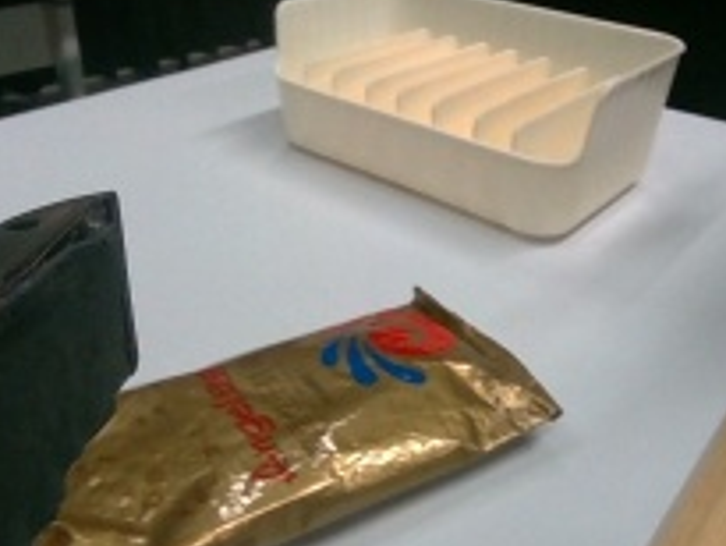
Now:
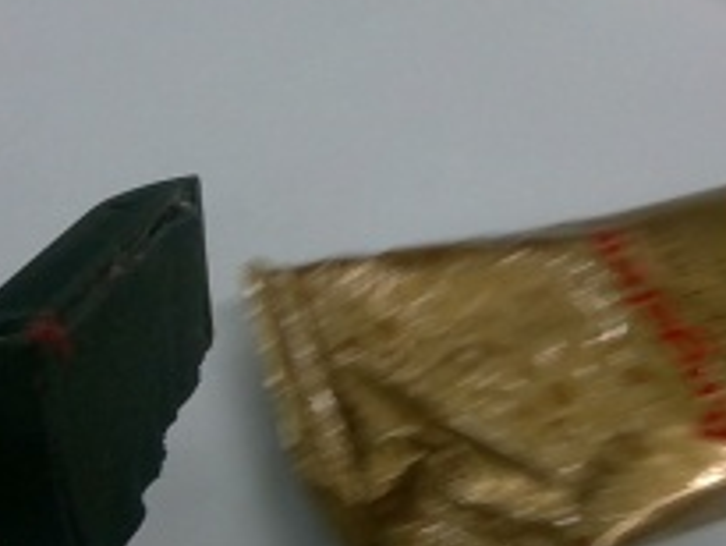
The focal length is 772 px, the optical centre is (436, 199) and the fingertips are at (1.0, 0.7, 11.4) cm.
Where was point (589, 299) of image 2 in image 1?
[188, 409]
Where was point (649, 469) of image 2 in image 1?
[211, 508]
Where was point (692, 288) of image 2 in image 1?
[272, 389]
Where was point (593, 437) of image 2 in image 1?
[170, 495]
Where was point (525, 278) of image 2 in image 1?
[145, 405]
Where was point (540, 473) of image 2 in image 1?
[127, 526]
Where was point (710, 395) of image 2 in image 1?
[265, 453]
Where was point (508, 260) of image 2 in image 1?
[136, 397]
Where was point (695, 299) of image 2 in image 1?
[272, 396]
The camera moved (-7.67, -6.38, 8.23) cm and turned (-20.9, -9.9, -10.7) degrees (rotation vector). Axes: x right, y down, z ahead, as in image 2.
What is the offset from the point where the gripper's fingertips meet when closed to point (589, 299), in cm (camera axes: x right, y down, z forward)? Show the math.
Match in image 1: (188, 409)
Lens distortion: small
Without the rotation = (188, 409) rotated by (20.9, 9.9, 10.7) degrees = (326, 86)
Parallax in x = 326 − 589 = -263 px
Pixels from centre = 326 − 436 = -110 px
Depth = (focal length × move right − pixels from centre × move ahead) ÷ parallax = (772 × (-7.67) − (-110) × 8.23) ÷ (-263) = (-5921.24 − (-905.3)) ÷ (-263) = -5015.94 ÷ (-263) = 19.1 cm
Right of the camera = (x − centre x) × depth ÷ focal length = (589 − 436) × 19.1 ÷ 772 = 3.8 cm
Down from the camera = (y − centre y) × depth ÷ focal length = (299 − 199) × 19.1 ÷ 772 = 2.5 cm
Offset = (right, down, depth) − fingertips = (3.8, 2.5, 19.1) − (1.0, 0.7, 11.4) = (2.8, 1.8, 7.7) cm
If I closed now, would that point be between the fingertips? no
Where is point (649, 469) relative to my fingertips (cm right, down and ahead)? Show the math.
Match in image 1: (211, 508)
Lens distortion: small
Without the rotation = (211, 508) rotated by (20.9, 9.9, 10.7) degrees = (337, 177)
Parallax in x = 337 − 649 = -312 px
Pixels from centre = 337 − 436 = -99 px
Depth = (focal length × move right − pixels from centre × move ahead) ÷ parallax = (772 × (-7.67) − (-99) × 8.23) ÷ (-312) = (-5921.24 − (-814.77)) ÷ (-312) = -5106.47 ÷ (-312) = 16.4 cm
Right of the camera = (x − centre x) × depth ÷ focal length = (649 − 436) × 16.4 ÷ 772 = 4.5 cm
Down from the camera = (y − centre y) × depth ÷ focal length = (469 − 199) × 16.4 ÷ 772 = 5.7 cm
Offset = (right, down, depth) − fingertips = (4.5, 5.7, 16.4) − (1.0, 0.7, 11.4) = (3.5, 5.0, 5.0) cm
If I closed now, would that point be between the fingertips? no
